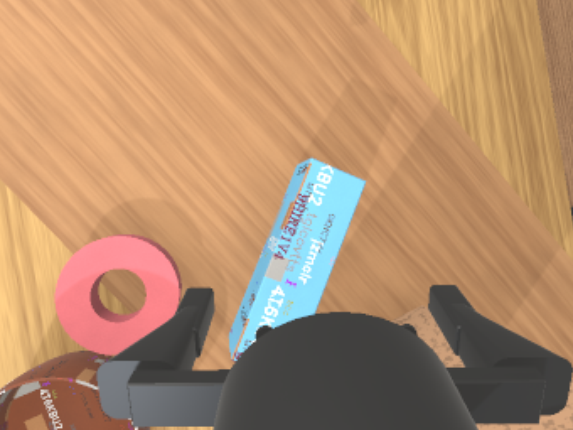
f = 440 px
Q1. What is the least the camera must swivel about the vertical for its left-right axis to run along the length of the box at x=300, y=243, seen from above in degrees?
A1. 68

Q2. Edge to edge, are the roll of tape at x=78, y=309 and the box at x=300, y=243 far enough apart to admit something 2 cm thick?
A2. yep

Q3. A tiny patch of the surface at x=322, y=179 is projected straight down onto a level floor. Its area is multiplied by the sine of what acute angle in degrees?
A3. 90

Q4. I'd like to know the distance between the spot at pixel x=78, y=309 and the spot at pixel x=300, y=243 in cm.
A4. 14

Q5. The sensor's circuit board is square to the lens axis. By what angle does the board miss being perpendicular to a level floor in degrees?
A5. 81

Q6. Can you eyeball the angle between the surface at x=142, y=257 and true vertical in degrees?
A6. 90

